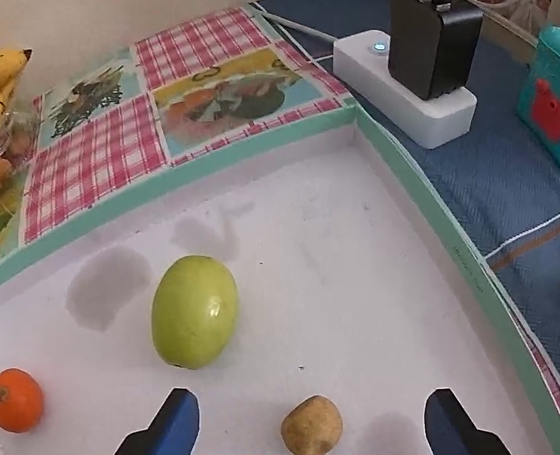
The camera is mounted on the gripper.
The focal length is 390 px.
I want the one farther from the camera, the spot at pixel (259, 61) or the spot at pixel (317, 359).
the spot at pixel (259, 61)
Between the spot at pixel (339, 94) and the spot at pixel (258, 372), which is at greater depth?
the spot at pixel (339, 94)
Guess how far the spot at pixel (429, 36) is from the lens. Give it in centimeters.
~18.7 cm
